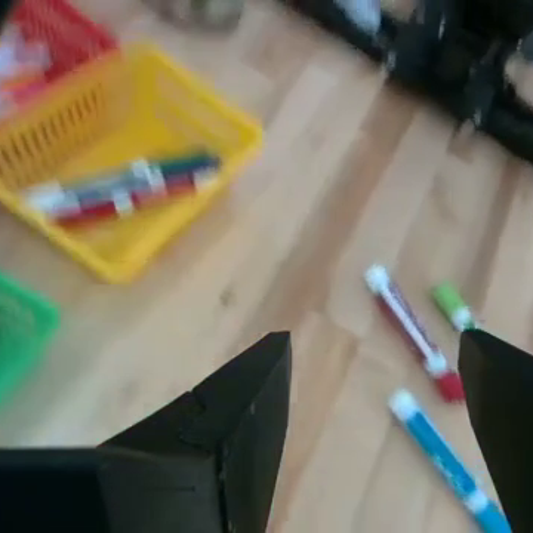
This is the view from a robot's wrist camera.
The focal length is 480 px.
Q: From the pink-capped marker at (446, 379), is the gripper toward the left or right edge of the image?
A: left
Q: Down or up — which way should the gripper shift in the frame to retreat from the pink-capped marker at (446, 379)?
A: up
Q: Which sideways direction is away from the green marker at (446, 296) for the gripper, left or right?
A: left
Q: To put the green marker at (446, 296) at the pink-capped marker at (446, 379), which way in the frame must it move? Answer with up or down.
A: down
